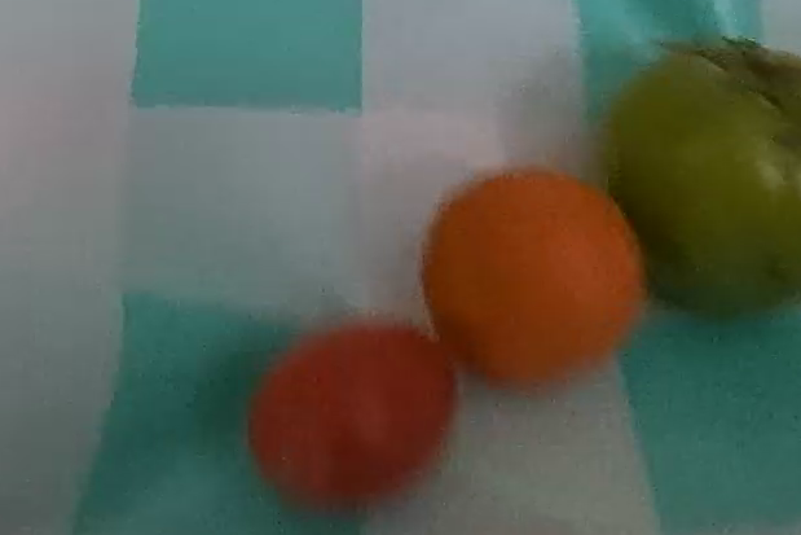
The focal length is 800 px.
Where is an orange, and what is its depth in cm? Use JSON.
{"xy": [532, 267], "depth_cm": 14.3}
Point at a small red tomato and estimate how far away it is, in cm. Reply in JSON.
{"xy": [352, 413], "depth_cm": 13.7}
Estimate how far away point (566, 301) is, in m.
0.144
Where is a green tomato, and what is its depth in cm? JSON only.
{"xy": [740, 156], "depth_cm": 13.5}
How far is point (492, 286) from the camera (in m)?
0.146
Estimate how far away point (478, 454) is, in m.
0.156
